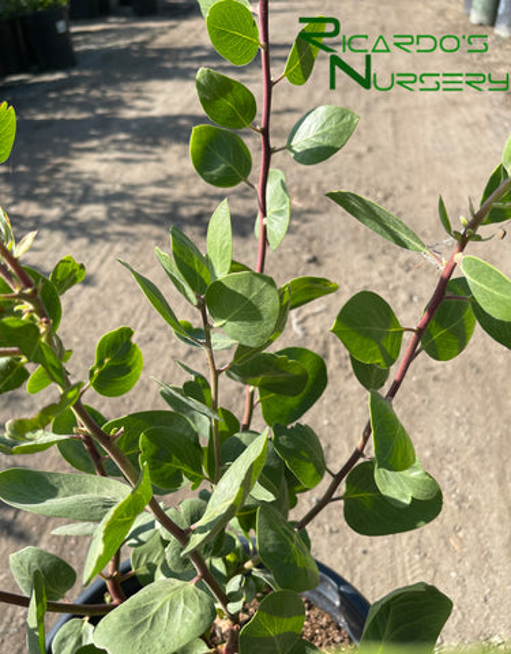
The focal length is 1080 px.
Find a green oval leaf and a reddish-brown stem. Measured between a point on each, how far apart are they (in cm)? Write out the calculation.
Green oval leaf: pixel (229, 493), depth ≈ 54.2 cm
Reddish-brown stem: pixel (213, 390), depth ≈ 64.2 cm
Offset across the image ≈ 4.7 cm
Depth offset = 64.2 - 54.2 = 10.0 cm
Distance = sqrt(offset across the image^2 + depth offset^2) = sqrt(4.7^2 + 10.0^2) = 11.0 cm
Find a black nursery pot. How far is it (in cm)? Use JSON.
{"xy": [49, 38], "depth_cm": 374.1}
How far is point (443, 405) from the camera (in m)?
1.639
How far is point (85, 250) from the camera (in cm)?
211.3
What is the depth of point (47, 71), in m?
3.783
